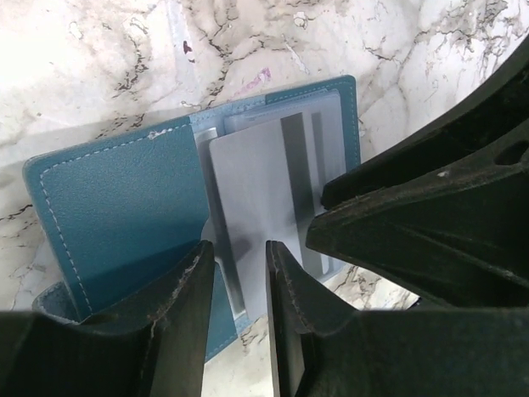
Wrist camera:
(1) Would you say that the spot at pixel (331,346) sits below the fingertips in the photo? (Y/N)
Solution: Y
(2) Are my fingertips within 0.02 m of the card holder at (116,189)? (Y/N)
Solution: N
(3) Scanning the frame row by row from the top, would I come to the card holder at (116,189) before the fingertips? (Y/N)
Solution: Y
